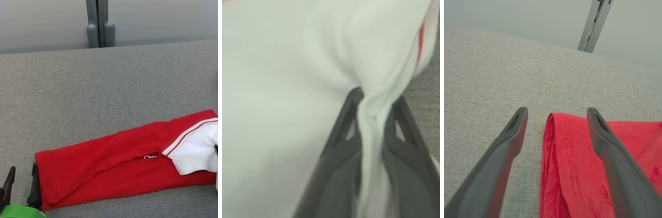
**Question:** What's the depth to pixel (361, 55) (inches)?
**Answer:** Approximately 4.3 inches.

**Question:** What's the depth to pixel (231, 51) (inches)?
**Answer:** Approximately 5.0 inches.

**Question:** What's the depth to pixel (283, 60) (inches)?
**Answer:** Approximately 4.8 inches.

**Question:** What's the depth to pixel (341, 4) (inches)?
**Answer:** Approximately 4.8 inches.

